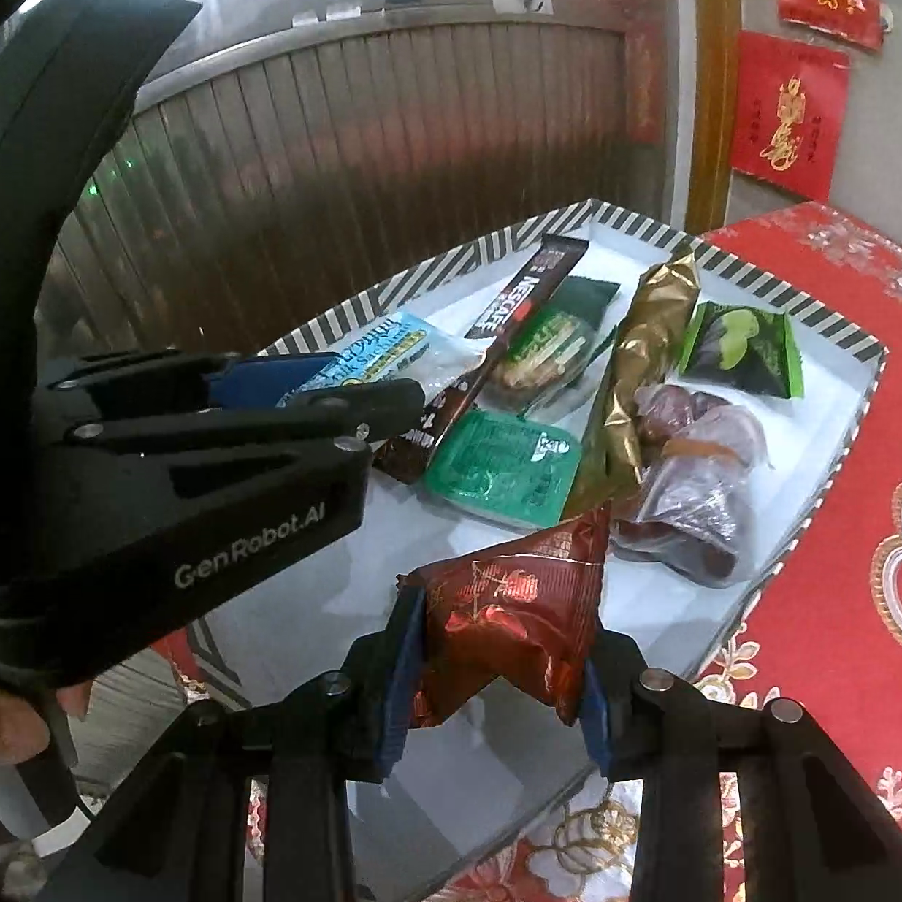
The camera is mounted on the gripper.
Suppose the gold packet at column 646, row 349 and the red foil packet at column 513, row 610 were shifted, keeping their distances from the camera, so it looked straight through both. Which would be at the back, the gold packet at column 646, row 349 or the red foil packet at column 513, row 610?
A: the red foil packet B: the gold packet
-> B
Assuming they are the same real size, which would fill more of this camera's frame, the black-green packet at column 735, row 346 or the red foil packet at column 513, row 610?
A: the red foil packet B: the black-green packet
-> A
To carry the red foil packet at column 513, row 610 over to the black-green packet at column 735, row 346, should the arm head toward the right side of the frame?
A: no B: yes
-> B
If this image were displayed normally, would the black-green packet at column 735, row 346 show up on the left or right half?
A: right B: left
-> A
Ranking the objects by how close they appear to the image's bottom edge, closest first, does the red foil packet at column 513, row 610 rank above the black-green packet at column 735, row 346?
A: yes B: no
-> A
